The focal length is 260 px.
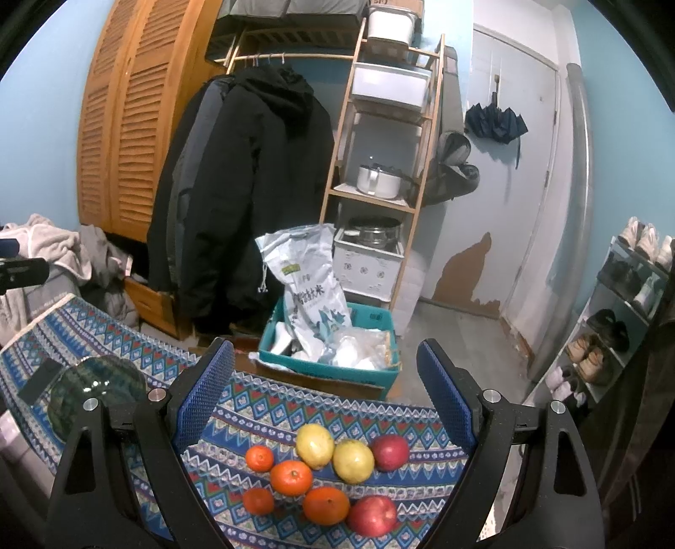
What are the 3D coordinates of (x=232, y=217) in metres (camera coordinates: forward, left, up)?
(0.627, 0.240, 0.143)

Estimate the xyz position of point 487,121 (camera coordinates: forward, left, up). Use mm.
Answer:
(1057, -891, 838)

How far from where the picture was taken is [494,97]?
1043 mm

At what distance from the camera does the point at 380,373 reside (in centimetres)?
58.5

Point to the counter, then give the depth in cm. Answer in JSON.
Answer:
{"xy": [262, 406], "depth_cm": 42.8}

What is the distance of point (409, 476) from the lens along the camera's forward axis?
0.334m

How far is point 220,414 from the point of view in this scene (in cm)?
39.0

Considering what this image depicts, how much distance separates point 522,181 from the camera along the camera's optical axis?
1224 mm

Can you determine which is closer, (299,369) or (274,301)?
(299,369)

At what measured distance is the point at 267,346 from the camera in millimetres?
643

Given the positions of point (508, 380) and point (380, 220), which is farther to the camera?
point (508, 380)

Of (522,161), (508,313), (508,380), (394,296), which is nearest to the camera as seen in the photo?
(394,296)

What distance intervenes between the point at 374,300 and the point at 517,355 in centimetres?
117.1

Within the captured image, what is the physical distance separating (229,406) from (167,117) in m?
0.823

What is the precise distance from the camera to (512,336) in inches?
55.00

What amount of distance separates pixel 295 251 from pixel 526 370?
1.470 metres

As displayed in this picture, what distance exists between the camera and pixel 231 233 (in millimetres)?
643

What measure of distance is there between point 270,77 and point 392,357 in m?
0.845
